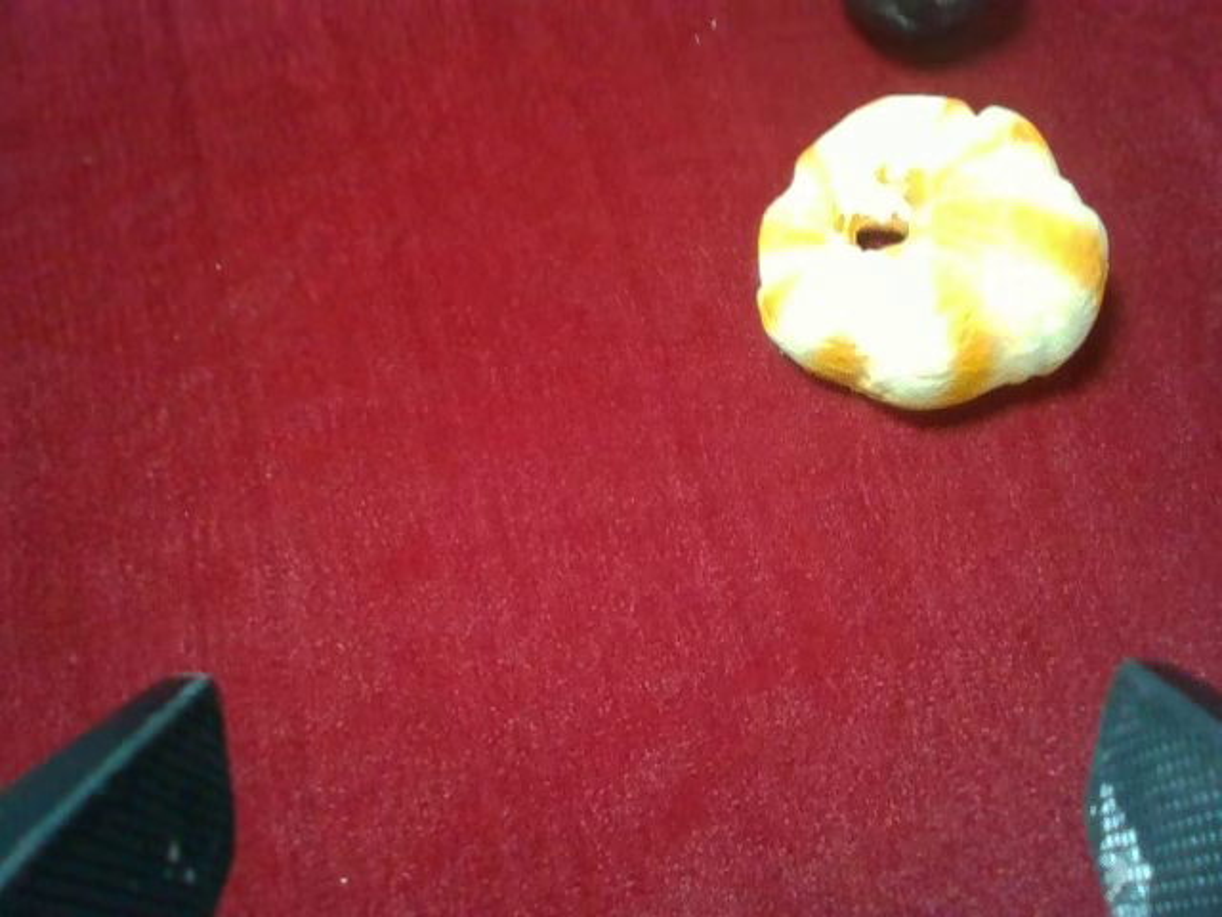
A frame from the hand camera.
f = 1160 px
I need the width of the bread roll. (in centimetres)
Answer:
10.6
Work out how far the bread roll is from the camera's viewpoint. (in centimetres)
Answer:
35.2
